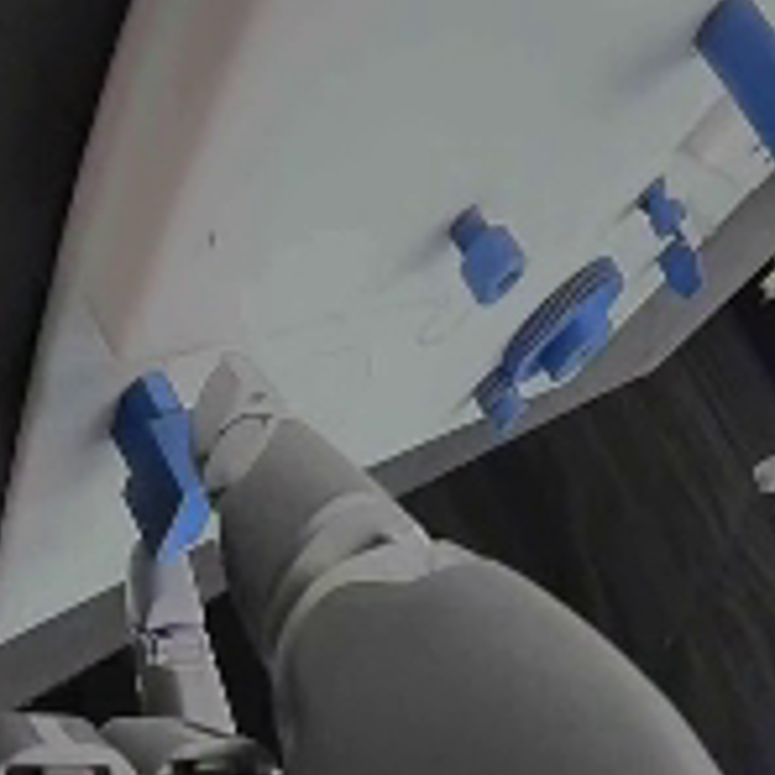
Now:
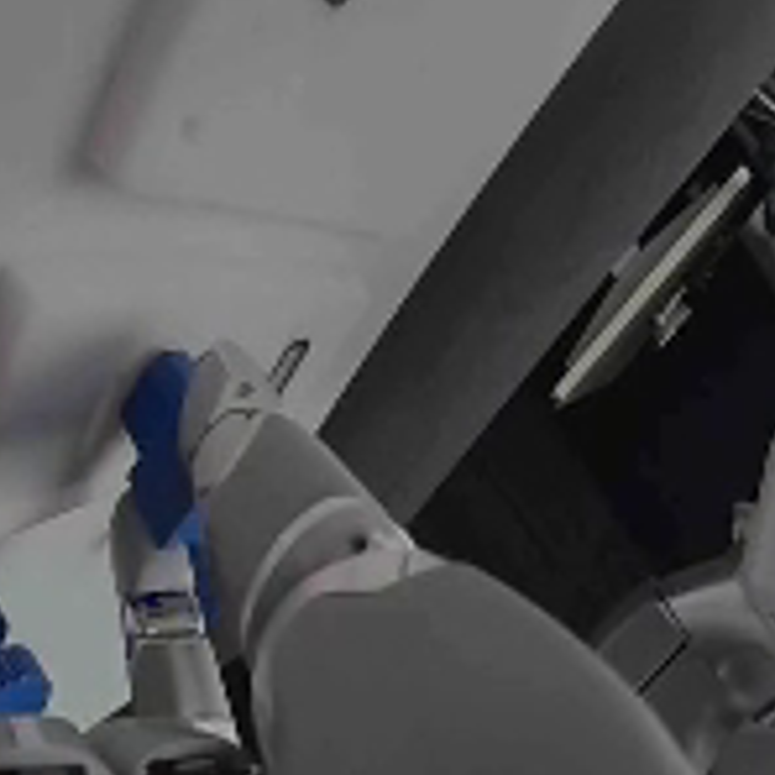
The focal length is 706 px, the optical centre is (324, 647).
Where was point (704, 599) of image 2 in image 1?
out of view
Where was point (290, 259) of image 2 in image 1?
out of view
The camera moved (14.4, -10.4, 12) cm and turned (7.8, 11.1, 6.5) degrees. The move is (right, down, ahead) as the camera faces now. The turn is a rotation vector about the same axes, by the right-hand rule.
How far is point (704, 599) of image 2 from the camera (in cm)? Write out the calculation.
In image 1: out of view, so can't triangulate
Depth ≈ 22.8 cm
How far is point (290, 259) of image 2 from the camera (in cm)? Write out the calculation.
In image 1: out of view, so can't triangulate
Depth ≈ 15.5 cm
